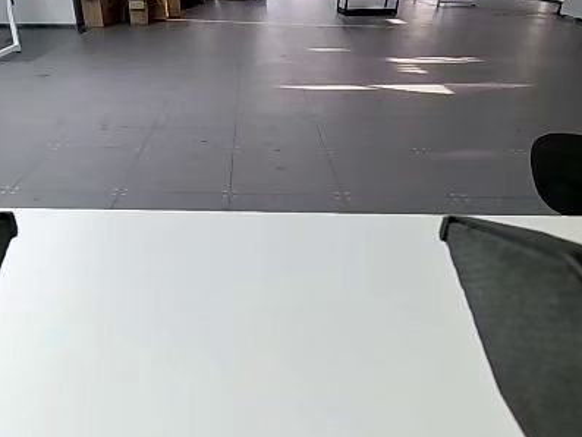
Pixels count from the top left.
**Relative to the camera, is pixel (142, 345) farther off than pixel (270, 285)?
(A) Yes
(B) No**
B

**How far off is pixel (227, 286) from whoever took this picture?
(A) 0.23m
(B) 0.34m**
B

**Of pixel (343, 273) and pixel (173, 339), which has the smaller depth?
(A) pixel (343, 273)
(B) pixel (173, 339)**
B

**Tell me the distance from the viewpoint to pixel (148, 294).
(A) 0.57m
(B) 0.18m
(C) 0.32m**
C

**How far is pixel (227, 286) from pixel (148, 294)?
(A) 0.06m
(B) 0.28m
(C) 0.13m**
A

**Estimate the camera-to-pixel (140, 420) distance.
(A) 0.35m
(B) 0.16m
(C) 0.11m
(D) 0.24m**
D

